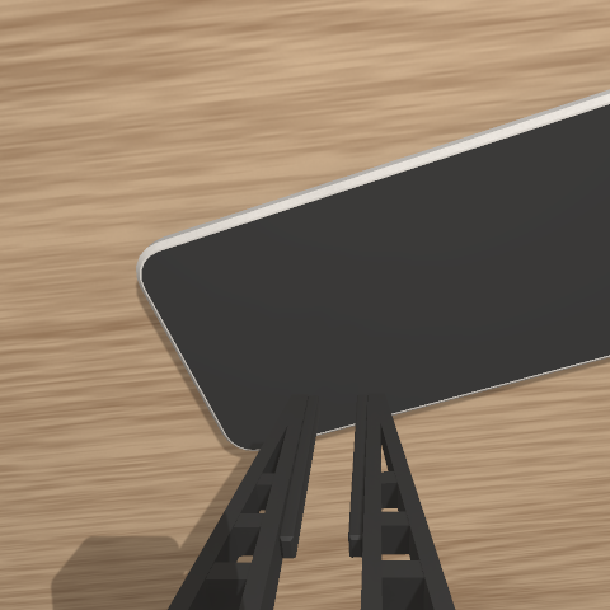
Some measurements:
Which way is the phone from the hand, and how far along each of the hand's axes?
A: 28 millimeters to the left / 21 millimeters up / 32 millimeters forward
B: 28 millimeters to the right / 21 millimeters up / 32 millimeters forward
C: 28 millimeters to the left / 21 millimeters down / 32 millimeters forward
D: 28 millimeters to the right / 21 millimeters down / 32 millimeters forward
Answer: B
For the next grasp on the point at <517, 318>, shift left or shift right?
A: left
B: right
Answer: B
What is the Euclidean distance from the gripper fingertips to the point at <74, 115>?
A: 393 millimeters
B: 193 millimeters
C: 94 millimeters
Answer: C
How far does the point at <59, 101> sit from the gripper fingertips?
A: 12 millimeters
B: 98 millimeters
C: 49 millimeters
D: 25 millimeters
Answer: B
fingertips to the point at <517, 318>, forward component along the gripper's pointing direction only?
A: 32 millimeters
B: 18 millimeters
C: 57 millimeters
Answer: A
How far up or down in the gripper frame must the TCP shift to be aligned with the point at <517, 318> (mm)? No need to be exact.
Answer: 5 millimeters up.
